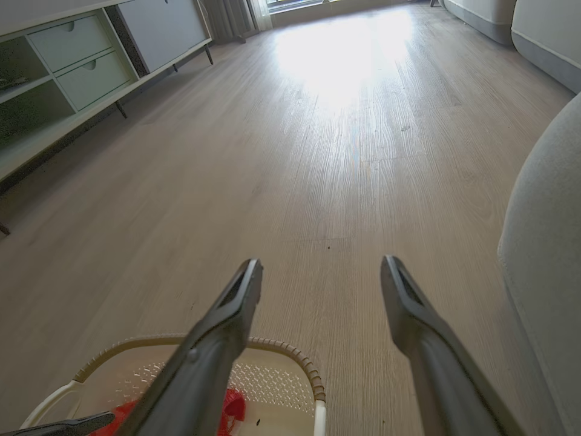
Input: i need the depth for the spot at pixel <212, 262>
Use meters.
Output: ~0.659 m
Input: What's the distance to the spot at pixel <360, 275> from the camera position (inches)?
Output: ~20.9 in
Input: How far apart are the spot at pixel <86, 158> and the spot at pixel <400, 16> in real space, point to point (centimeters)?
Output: ~225.6 cm
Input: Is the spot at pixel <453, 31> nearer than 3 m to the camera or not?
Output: Yes
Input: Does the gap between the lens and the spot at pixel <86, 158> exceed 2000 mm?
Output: No
